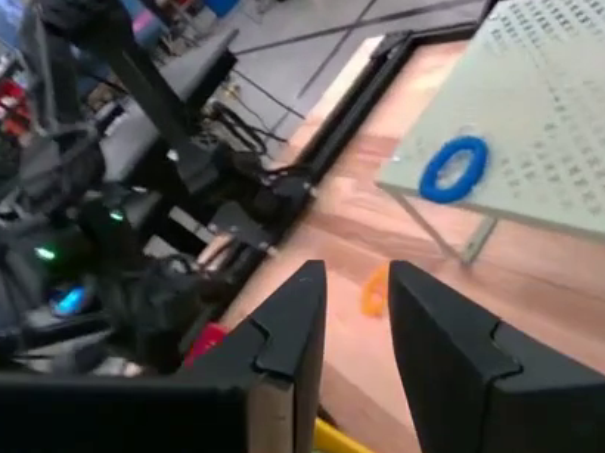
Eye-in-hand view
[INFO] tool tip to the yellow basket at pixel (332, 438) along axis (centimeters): 19
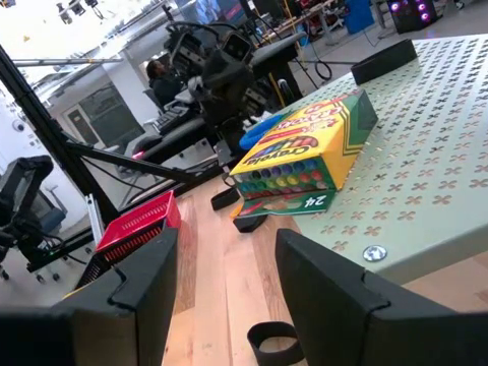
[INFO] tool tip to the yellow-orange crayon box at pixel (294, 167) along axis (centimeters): 10
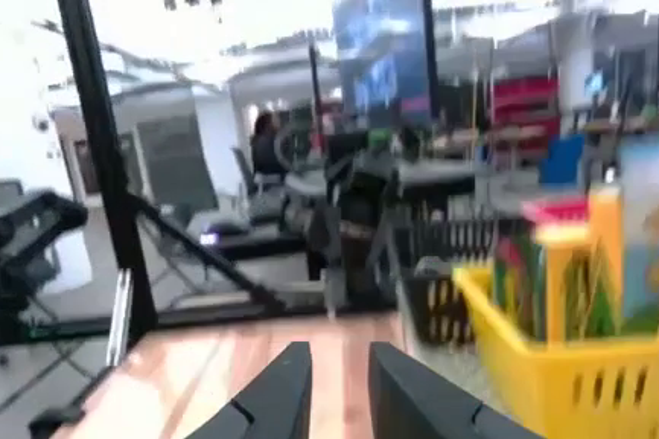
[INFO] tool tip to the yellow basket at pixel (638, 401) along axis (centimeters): 5
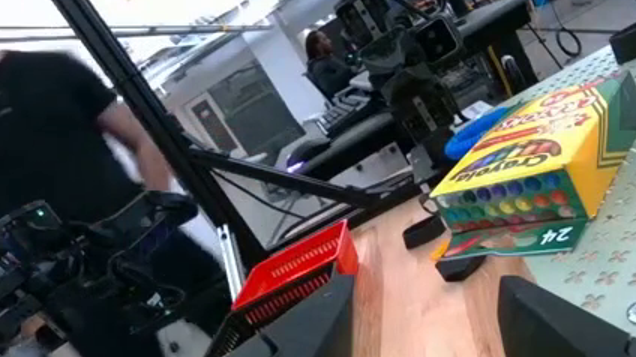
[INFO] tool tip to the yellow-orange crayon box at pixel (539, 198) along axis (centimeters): 10
